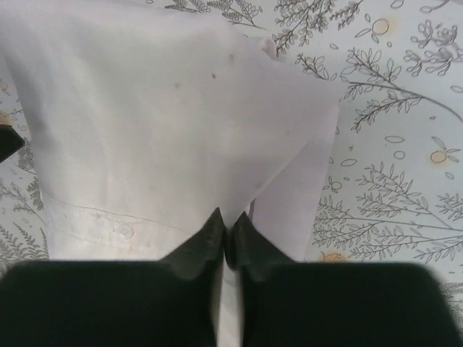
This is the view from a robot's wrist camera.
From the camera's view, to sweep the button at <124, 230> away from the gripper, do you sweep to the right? No.
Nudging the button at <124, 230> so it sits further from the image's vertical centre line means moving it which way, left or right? Left.
